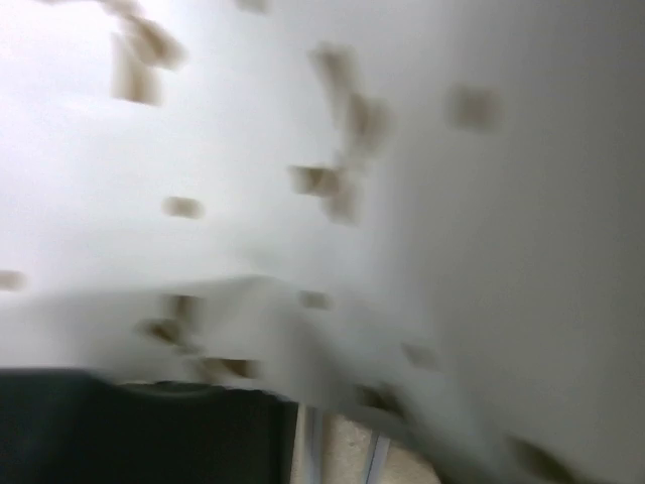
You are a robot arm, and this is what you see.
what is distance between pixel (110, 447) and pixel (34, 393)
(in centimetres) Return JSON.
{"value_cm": 0.7}
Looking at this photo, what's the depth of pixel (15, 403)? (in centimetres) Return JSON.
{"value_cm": 3.6}
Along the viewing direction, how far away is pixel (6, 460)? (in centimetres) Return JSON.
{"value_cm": 3.3}
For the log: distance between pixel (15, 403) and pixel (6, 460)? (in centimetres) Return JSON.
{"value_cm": 0.4}
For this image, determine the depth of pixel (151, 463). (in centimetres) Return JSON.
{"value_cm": 4.2}
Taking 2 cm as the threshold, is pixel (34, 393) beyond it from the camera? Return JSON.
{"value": true}
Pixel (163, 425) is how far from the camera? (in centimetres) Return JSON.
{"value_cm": 4.4}
